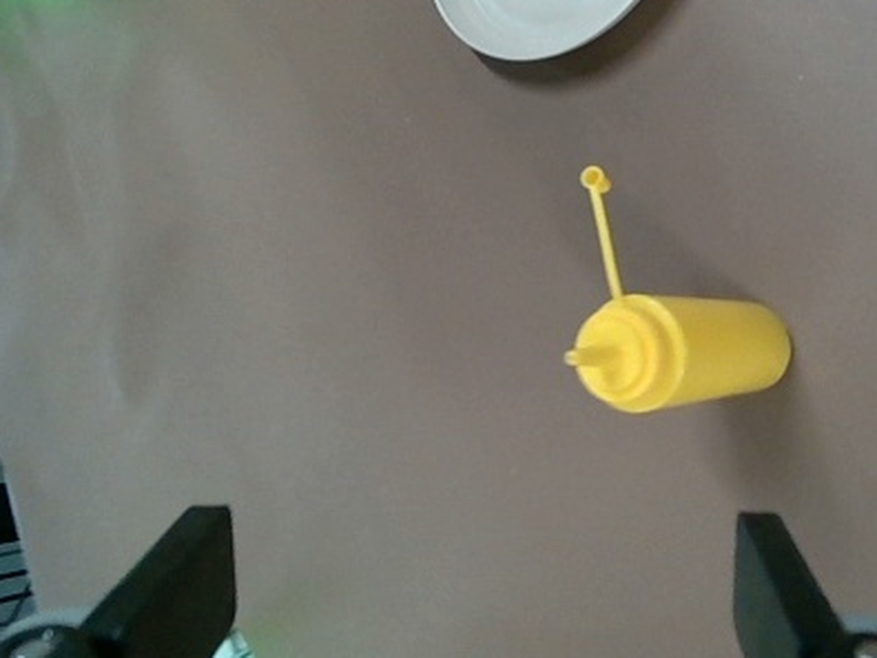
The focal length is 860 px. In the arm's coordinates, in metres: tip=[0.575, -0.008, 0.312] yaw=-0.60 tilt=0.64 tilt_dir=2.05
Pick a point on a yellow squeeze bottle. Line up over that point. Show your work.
Yellow squeeze bottle: at (654, 353)
Spot straight below the gripper: (869, 421)
Error right in the image ≈ -0.046 m
Error up in the image ≈ 0.035 m
Image right, in the arm's axes = (cos(yaw), sin(yaw)) = (cos(-0.60), sin(-0.60)) = (0.825, -0.565)
Image up, in the arm's axes = (-sin(yaw), cos(yaw)) = (0.565, 0.825)
Move = error right × image right + error up × image up = -0.046 × (0.825, -0.565) + 0.035 × (0.565, 0.825) = (-0.018, 0.055) m
Target = tip + move = (0.575, -0.008) + (-0.018, 0.055) = (0.557, 0.047) m
Distance to move = √((-0.018)² + 0.055²) = 0.058 m
Lined up already (within 0.02 m)? 0.058 ≥ 0.02, so no
